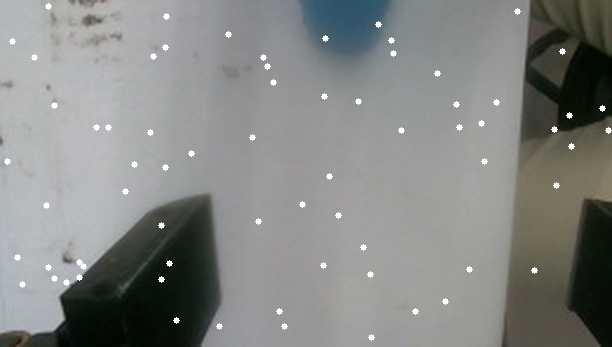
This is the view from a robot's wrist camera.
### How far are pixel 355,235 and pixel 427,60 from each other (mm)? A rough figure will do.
106 millimeters

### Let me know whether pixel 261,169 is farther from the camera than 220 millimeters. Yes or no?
yes

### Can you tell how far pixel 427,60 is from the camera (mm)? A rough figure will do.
280 millimeters

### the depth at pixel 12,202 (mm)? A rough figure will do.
302 millimeters

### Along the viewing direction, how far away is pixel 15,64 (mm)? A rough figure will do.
296 millimeters

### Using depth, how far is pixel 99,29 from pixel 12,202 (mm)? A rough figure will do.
111 millimeters

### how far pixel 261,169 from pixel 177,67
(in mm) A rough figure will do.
73 millimeters

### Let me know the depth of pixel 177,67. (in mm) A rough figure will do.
290 millimeters

